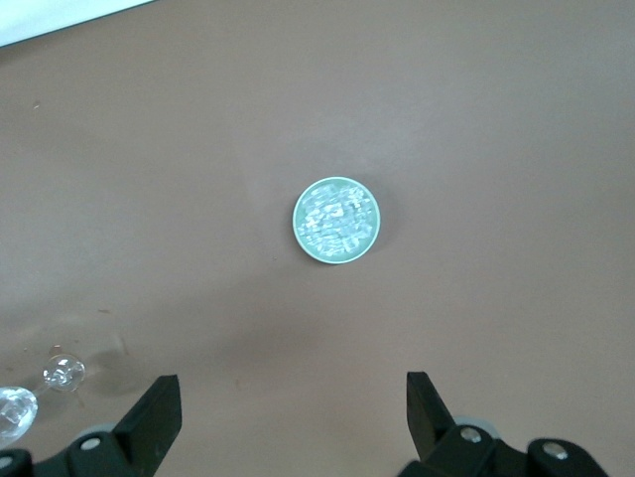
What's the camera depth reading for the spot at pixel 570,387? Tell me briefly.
The spot at pixel 570,387 sits about 68.8 centimetres away.

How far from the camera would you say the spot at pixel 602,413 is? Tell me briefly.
The spot at pixel 602,413 sits about 69.5 centimetres away.

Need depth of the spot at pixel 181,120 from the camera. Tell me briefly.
The camera is 63.0 centimetres from the spot at pixel 181,120.

